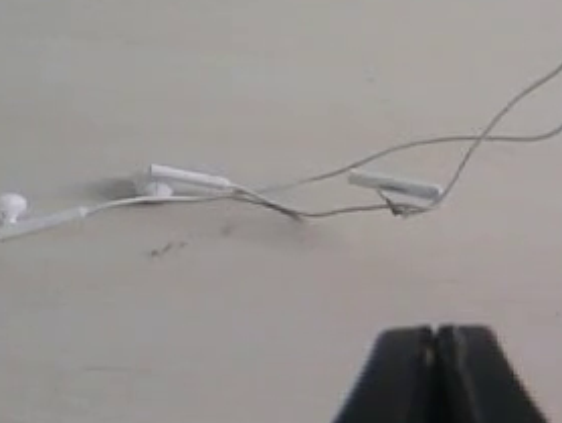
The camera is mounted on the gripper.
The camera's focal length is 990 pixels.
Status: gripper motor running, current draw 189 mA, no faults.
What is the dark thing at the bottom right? The gripper's fingertips
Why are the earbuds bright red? They aren't red; the earbuds are white.
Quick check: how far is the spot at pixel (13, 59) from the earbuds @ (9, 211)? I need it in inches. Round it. ~4 inches
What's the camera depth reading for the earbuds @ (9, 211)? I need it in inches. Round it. Its depth is about 16 inches.
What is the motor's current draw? The motor's current draw is 189 mA.
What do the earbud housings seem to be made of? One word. Plastic
